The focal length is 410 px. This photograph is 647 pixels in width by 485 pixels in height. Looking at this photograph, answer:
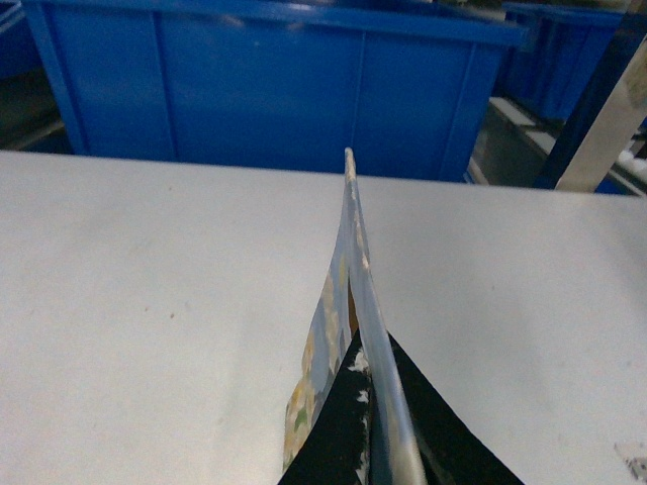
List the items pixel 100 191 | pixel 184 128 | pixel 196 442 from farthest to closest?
pixel 184 128, pixel 100 191, pixel 196 442

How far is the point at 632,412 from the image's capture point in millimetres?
231

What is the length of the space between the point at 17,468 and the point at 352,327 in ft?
0.61

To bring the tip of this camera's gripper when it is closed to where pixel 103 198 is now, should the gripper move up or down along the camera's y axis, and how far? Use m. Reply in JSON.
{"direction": "up", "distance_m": 0.065}

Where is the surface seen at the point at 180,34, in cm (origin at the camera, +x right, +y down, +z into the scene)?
(-14.1, -19.5, 36.3)

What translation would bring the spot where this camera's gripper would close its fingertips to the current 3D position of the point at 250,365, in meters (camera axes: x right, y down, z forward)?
(-0.059, 0.044, 0.133)

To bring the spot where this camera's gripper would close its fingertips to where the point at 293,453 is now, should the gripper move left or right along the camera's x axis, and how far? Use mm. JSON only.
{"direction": "left", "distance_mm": 29}

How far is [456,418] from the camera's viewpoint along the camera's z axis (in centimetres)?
6.9

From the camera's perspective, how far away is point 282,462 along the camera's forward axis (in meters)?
0.20

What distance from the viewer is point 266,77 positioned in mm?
383

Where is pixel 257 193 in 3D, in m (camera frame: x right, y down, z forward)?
(-0.068, -0.049, 0.348)

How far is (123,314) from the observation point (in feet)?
0.83

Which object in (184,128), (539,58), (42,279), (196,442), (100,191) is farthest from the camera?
(539,58)

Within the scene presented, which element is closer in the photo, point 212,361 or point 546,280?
point 212,361

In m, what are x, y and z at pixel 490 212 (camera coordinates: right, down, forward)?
(0.132, -0.032, 0.348)

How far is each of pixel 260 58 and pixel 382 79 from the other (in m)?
0.12

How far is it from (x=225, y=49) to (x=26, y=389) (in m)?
0.31

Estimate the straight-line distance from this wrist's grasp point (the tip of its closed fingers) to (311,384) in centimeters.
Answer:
9.8

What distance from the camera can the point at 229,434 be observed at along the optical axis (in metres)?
0.20

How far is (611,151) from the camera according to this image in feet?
1.13

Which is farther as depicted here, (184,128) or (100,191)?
(184,128)

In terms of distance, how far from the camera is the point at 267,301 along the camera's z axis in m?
0.27

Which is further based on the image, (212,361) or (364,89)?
(364,89)

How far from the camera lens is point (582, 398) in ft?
0.77

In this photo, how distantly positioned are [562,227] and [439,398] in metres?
0.32

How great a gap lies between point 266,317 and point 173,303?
0.201ft

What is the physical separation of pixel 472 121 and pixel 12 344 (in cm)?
40.9
